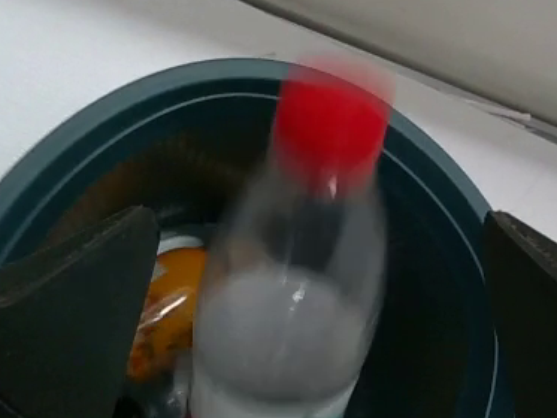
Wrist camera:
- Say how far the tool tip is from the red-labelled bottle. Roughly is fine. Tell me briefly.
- Right now, the red-labelled bottle is 5 cm from the gripper tips.
